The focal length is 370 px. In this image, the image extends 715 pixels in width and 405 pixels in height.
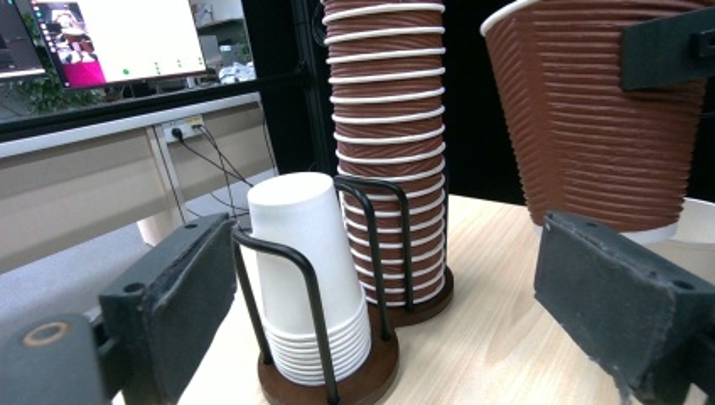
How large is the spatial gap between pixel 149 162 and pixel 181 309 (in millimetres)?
1605

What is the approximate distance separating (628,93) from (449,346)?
213 millimetres

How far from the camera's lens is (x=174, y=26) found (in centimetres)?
173.5

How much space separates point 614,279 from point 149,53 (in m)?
2.03

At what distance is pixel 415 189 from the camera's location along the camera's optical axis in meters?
0.28

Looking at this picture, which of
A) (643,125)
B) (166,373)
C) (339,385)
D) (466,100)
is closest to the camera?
(166,373)

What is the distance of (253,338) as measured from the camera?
12.53 inches

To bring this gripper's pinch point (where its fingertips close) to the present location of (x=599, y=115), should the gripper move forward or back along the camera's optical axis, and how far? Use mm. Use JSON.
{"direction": "forward", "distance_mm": 33}

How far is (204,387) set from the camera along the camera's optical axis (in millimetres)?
274

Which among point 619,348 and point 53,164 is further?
point 53,164

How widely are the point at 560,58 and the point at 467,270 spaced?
261 mm

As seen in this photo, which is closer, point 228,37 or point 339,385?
point 339,385

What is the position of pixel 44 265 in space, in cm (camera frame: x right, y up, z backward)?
(-160.5, -32.2, -186.4)

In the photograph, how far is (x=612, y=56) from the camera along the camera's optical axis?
13.9 cm

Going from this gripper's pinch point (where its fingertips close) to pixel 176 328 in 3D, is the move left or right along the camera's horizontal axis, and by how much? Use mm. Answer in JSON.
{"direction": "left", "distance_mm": 43}

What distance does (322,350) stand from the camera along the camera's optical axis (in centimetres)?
21.6

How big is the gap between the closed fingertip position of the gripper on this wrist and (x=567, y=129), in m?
0.10

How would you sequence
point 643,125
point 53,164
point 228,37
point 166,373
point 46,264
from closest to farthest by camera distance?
1. point 166,373
2. point 643,125
3. point 53,164
4. point 46,264
5. point 228,37

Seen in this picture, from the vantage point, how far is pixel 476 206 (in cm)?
50.4

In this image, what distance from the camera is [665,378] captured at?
2.48 inches

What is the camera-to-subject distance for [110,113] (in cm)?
90.9

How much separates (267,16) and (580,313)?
4.629ft

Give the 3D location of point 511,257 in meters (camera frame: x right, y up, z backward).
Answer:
(0.163, -0.057, -0.385)

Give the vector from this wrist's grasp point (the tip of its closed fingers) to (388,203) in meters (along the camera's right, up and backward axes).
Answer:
(0.014, 0.007, -0.164)

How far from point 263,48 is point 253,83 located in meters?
0.17

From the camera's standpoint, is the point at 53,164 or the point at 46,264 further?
the point at 46,264

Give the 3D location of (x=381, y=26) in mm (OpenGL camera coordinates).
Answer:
(16, 114, -235)
